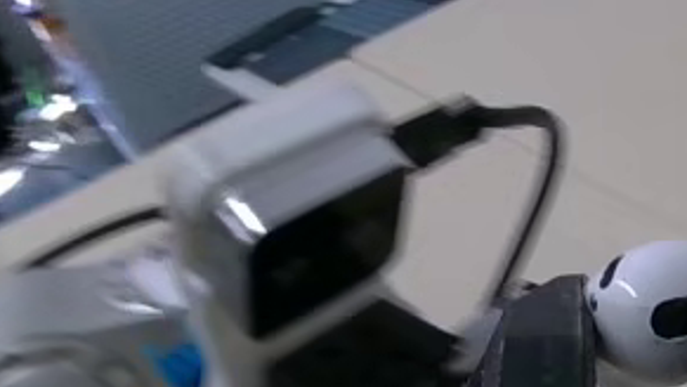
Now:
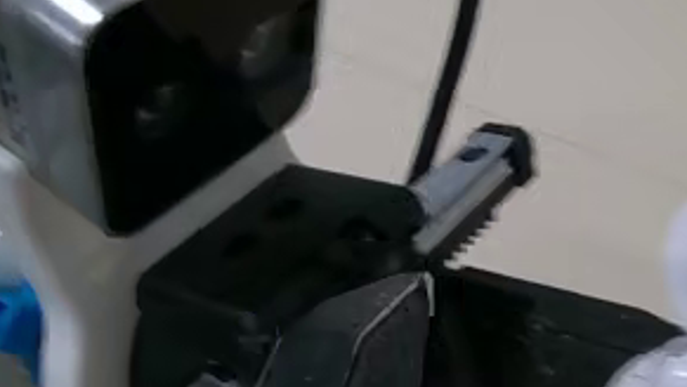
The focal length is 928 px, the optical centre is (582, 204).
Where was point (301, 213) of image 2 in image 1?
moved
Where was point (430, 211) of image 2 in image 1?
moved
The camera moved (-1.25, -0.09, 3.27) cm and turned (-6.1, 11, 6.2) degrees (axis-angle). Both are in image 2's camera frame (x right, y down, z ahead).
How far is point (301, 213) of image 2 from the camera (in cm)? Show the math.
In image 1: it moved, so can't triangulate
Depth ≈ 15.5 cm
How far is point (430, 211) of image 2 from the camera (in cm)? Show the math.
In image 1: it moved, so can't triangulate
Depth ≈ 15.7 cm
